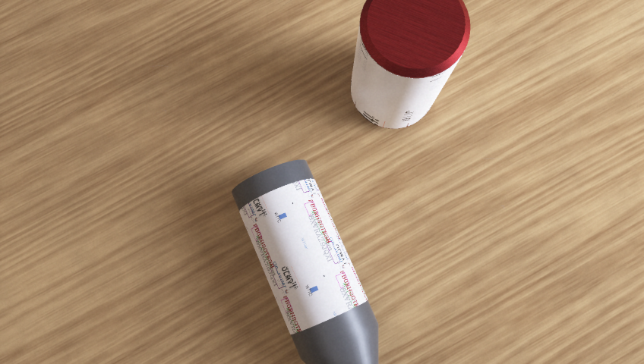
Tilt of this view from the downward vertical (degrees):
10
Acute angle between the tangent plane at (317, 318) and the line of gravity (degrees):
75
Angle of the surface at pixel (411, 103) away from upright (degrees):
0
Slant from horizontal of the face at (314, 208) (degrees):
44
